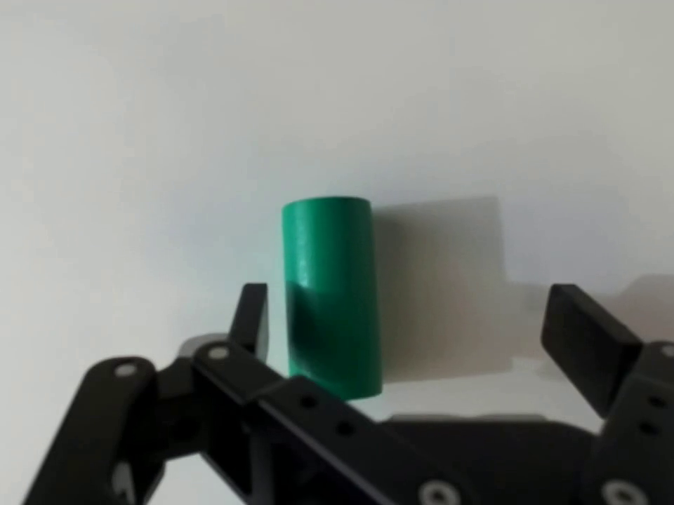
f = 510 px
**Estimate how far pixel (122, 263) lies from the green block seen at (327, 273) in the physical scene. (Unit: centimetres)**
8.0 cm

**Answer this for the image: pixel (122, 456) closer to the camera than pixel (64, 238)? Return a boolean.**
true

**Could you estimate how far the green block seen at (327, 273) is from the camera in centimetres?**
15.1 cm

